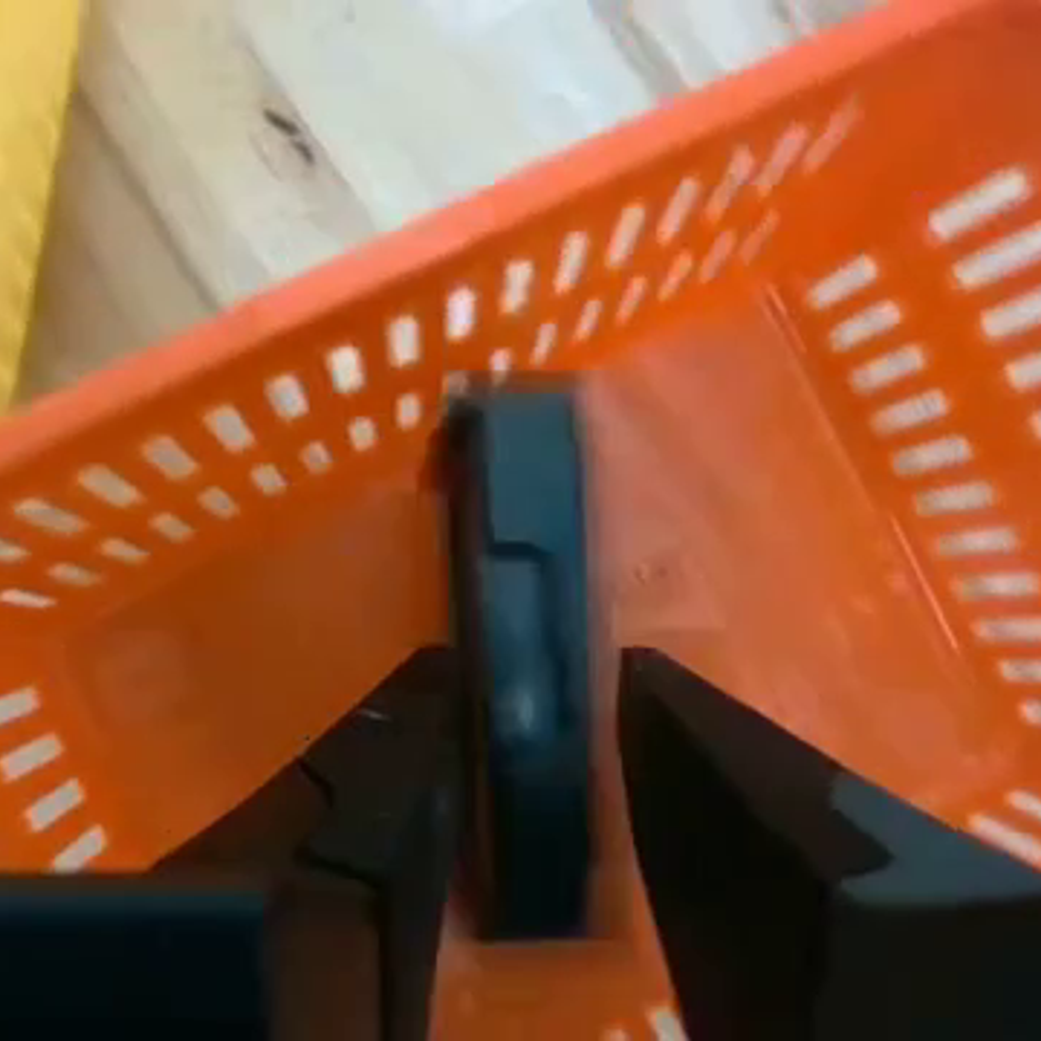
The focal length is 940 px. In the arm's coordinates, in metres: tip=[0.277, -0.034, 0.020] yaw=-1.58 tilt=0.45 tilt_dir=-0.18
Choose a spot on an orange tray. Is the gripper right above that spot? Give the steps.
Orange tray: pixel (1027, 493)
Spot straight below the gripper: (541, 687)
Gap right in the picture ~ 0.068 m
Gap up in the picture ~ 0.025 m
Picture right, in the arm's axes = (cos(yaw), sin(yaw)) = (cos(-1.58), sin(-1.58)) = (-0.009, -1.000)
Picture up, in the arm's axes = (-sin(yaw), cos(yaw)) = (1.000, -0.009)
Move = gap right * picture right + gap up * picture up = 0.068 * (-0.009, -1.000) + 0.025 * (1.000, -0.009) = (0.024, -0.068) m
Goal = tip + move = (0.277, -0.034) + (0.024, -0.068) = (0.301, -0.102) m
Length of the move = sqrt(0.024**2 + (-0.068)**2) = 0.072 m
Lined up (within 0.02 m)? 0.072 >= 0.02, so no
